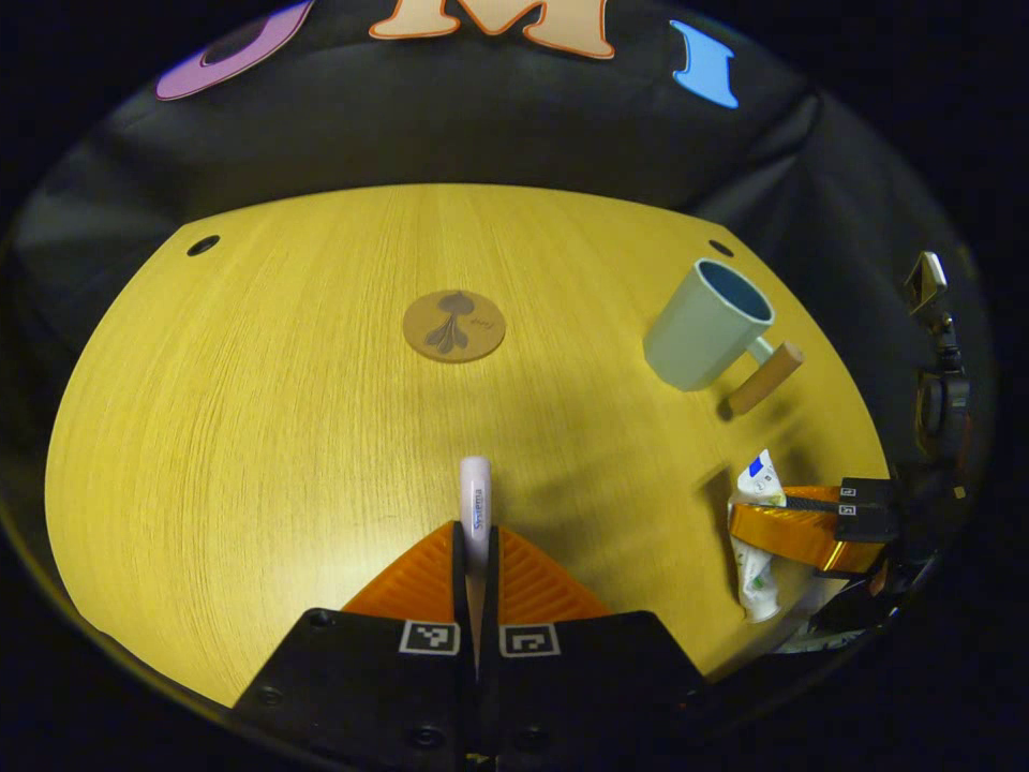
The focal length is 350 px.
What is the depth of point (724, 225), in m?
0.579
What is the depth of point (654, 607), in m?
0.167
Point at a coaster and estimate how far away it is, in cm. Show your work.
Position in the image: (455, 323)
Opposite edges: (403, 325), (504, 325)
Span in pixels = 504 - 403 = 101 px
Actual span ≈ 8.6 cm
Depth = focal length · actual span / span in pixels = 350 · 8.6 / 101 = 29.8 cm
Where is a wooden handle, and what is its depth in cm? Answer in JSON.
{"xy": [778, 366], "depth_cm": 17.4}
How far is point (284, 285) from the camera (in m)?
0.296
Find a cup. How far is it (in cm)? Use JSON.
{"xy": [717, 317], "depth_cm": 19.4}
